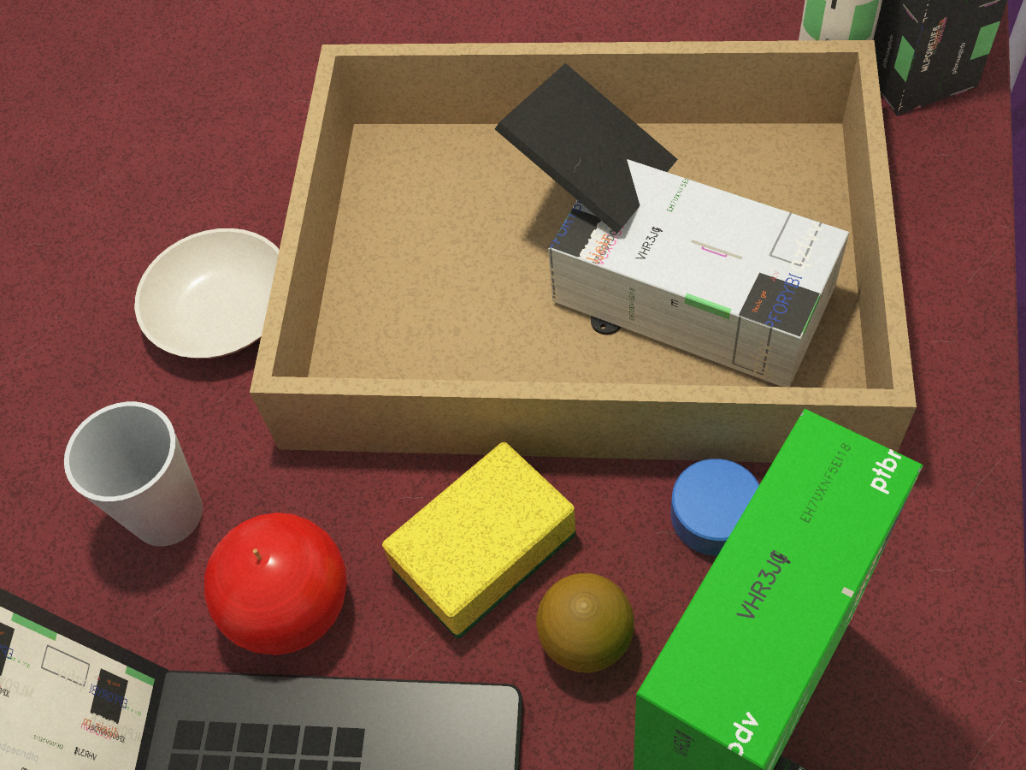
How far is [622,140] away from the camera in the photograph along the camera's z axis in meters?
0.838

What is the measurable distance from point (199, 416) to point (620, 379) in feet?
0.946

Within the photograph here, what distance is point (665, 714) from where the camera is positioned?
0.499 m

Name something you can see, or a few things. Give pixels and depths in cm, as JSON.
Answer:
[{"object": "box", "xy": [773, 604], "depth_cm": 51.4}, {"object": "cup", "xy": [128, 464], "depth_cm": 77.2}]

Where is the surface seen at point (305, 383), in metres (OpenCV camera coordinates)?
(-0.128, -0.001, 0.747)

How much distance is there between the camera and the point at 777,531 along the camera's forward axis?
0.531 metres

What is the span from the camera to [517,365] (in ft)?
2.714

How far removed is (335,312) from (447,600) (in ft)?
0.827

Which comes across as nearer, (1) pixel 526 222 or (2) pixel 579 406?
(2) pixel 579 406

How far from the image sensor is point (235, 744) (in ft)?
2.293

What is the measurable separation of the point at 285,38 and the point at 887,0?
1.579 feet

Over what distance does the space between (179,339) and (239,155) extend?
178 millimetres

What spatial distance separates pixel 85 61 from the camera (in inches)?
40.09

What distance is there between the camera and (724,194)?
2.645 feet

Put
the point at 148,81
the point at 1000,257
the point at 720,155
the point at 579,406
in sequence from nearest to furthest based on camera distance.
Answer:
1. the point at 579,406
2. the point at 1000,257
3. the point at 720,155
4. the point at 148,81

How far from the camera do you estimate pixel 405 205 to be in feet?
2.977

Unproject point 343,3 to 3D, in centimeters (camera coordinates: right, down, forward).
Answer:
(-14.4, -32.4, 103.0)

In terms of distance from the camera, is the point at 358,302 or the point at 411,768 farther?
the point at 358,302
